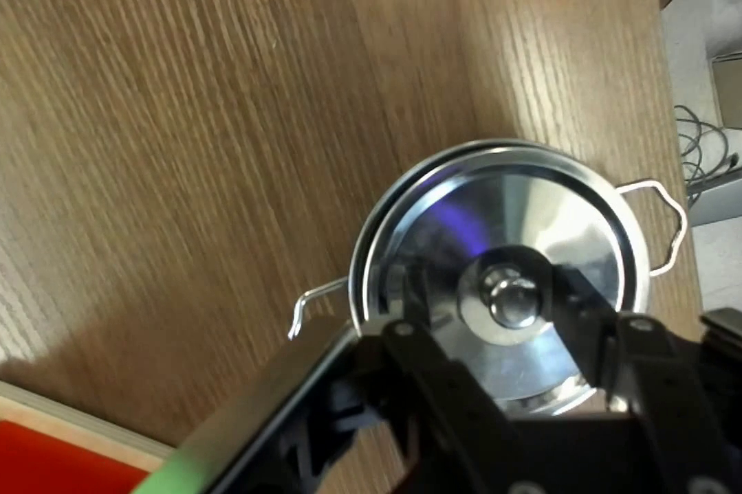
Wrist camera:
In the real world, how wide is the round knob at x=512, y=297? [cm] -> roughly 1.6 centimetres
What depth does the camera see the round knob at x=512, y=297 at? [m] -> Maybe 0.161 metres.
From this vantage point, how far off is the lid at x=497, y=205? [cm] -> The camera is 16.9 centimetres from the lid at x=497, y=205.
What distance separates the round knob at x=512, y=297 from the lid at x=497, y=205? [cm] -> Just about 3.1 centimetres.
